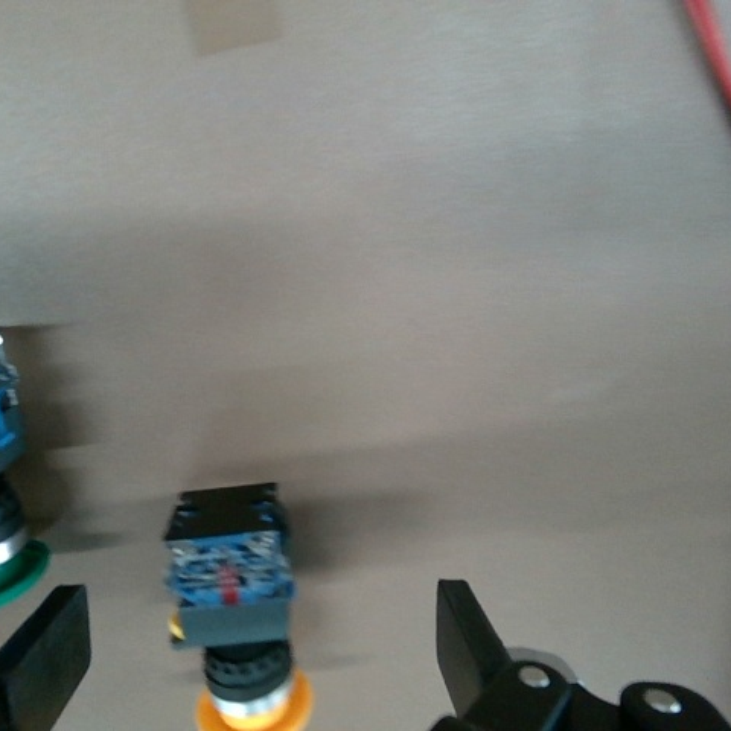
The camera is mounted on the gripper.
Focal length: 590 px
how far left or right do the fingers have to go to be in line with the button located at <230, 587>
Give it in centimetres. left by 1.1
